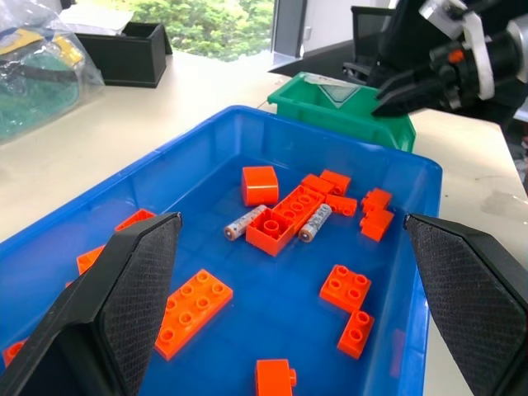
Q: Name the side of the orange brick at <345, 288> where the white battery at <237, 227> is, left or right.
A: Left
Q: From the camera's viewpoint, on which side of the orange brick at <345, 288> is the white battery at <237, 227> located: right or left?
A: Left
